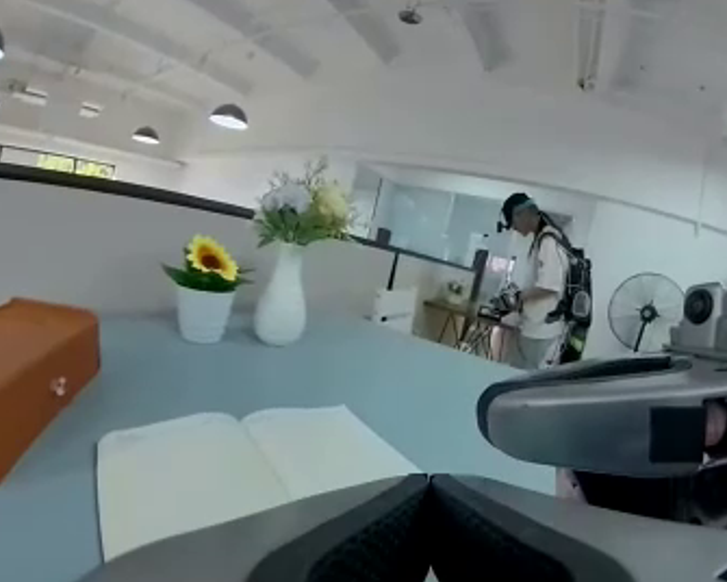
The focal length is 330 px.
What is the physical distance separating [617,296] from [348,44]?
173.71 inches

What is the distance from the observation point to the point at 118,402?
33.1 cm

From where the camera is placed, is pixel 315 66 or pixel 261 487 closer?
pixel 261 487

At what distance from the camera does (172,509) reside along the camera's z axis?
0.703 ft

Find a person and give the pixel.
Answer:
(539, 272)

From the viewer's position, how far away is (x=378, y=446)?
1.150 feet

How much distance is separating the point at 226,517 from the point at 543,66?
4468 mm

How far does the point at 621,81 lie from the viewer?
100.41 inches

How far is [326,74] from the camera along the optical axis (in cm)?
462.4

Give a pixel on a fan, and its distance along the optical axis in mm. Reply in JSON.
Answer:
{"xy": [649, 309], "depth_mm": 2449}

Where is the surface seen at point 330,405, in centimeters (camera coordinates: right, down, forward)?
(-4.8, 15.9, 44.5)

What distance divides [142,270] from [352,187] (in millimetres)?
4582

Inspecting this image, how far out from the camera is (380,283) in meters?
1.52

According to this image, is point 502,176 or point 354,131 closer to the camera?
point 502,176

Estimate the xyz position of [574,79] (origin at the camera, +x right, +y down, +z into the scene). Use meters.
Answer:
(2.305, -2.516, 2.958)

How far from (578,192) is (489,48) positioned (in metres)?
1.93

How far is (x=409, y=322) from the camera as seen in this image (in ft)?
4.91

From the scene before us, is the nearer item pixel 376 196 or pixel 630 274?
pixel 630 274

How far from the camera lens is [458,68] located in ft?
11.98
